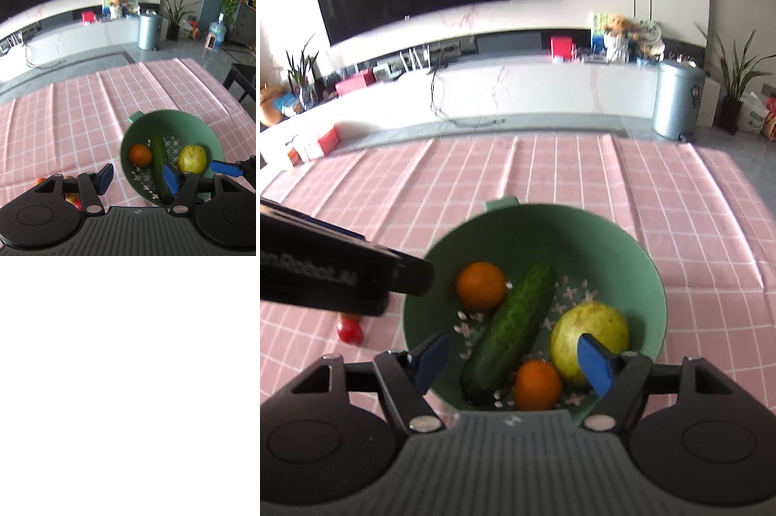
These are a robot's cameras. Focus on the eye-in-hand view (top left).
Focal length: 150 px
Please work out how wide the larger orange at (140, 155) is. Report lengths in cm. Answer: 4.2 centimeters.
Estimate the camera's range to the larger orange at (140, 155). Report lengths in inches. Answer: 10.9 inches.
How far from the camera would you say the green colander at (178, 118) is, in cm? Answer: 30.7 centimeters.
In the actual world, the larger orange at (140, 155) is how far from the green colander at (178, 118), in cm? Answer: 11.4 centimeters.
